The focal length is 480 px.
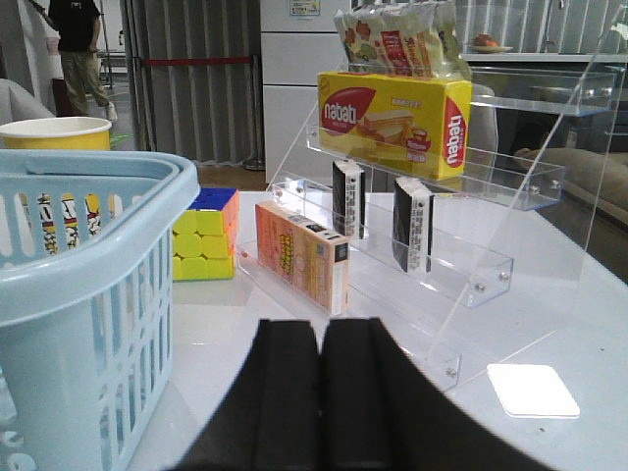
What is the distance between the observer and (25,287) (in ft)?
0.622

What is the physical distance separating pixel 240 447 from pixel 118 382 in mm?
244

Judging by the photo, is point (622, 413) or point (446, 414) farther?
point (622, 413)

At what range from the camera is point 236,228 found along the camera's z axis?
2.031 feet

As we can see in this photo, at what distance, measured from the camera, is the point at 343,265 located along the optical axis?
48.6cm

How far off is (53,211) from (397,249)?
0.958 ft

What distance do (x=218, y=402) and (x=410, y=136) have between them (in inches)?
11.84

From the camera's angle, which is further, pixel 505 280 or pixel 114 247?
pixel 505 280

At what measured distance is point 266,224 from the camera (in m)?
0.570

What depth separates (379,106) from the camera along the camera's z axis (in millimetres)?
506

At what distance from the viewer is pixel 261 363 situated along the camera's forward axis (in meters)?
0.094

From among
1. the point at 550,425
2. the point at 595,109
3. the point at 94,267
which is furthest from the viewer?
the point at 595,109

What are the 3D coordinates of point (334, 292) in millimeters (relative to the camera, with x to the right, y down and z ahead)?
(24, 70, 489)

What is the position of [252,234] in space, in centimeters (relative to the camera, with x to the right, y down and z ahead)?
(-8.5, 1.4, 70.4)

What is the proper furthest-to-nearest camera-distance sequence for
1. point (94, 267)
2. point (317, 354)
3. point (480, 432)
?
point (94, 267)
point (317, 354)
point (480, 432)

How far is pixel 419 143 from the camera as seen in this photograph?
0.471m

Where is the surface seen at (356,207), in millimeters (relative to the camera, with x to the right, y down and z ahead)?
(47, -17, 498)

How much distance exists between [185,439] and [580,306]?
433 mm

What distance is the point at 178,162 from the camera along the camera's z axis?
0.370m

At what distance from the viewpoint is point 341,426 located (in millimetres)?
79

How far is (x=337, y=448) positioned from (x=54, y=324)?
17.9 cm

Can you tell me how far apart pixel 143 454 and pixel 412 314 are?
0.292 metres
